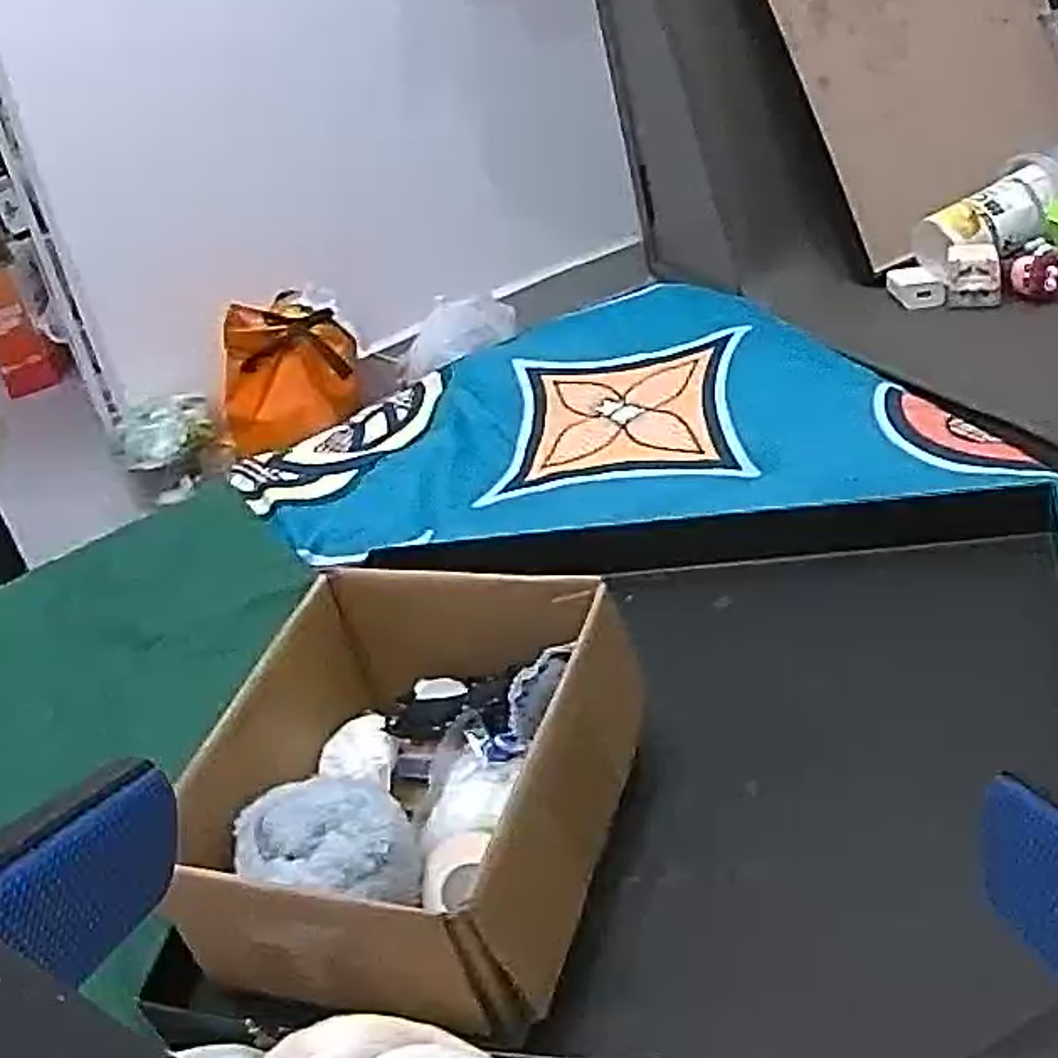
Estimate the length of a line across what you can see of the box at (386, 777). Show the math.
Physical span ~ 17.9 cm
Edge pixels: (203, 742), (609, 821)
Apparent span = sqrt((609 - 203)**2 + (821 - 742)**2) = 414 px
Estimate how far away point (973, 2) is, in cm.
109.3
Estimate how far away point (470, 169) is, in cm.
190.0
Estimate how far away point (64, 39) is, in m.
1.544
